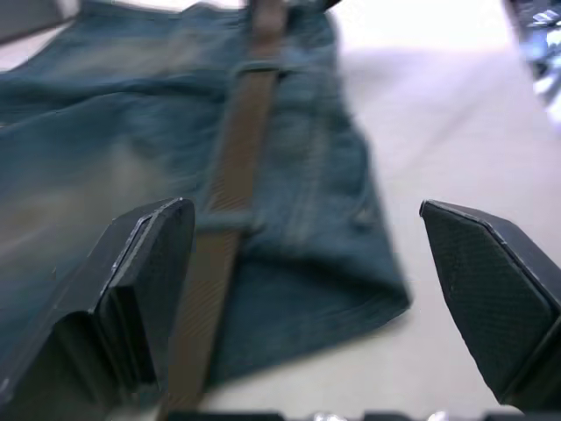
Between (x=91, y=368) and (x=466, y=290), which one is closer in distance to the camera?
(x=91, y=368)

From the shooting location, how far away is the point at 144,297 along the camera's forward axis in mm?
63

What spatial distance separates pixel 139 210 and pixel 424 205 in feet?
0.251

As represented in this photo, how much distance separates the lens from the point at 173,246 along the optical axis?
0.078 meters

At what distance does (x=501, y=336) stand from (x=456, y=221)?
27mm

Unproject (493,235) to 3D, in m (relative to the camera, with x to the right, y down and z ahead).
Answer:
(0.044, 0.005, 0.071)

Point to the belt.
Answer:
(237, 141)

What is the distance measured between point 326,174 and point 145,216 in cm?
17.0

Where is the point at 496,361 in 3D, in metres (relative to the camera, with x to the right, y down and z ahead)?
(0.044, 0.030, 0.069)

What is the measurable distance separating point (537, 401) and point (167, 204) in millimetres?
84

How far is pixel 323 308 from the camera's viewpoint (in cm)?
18.1

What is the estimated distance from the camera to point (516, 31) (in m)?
0.471

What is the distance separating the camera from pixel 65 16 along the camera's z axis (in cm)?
46.3

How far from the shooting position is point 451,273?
86 mm

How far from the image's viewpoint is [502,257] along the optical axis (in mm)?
67

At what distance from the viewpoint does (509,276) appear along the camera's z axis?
65 mm
